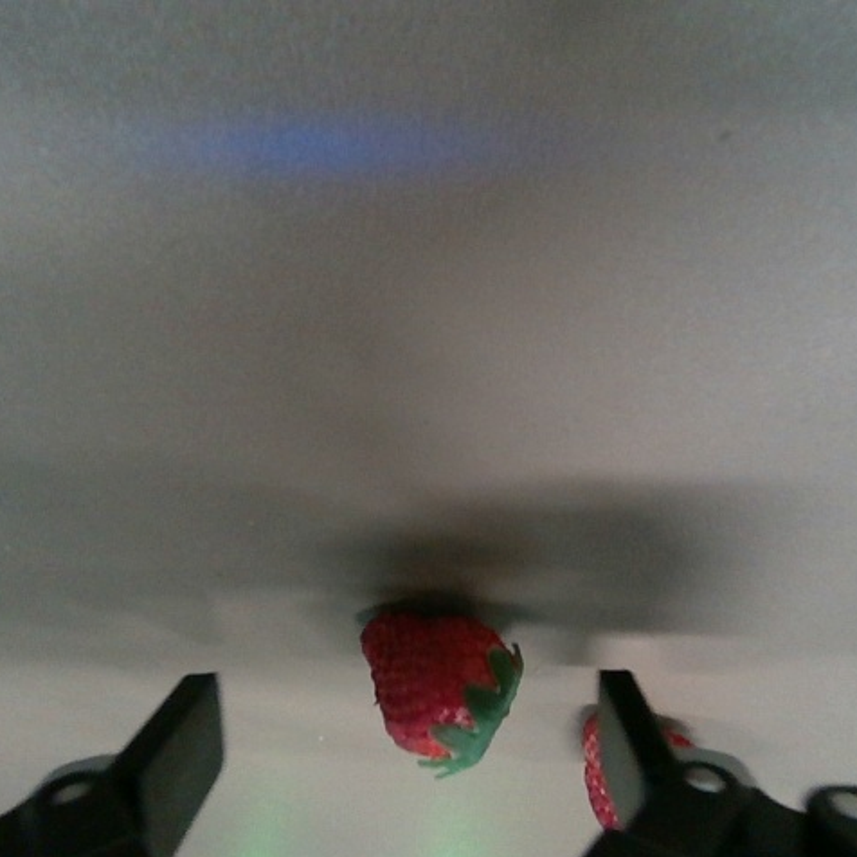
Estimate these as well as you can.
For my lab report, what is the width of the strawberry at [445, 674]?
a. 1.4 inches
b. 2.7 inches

a

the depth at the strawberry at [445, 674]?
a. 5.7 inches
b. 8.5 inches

a

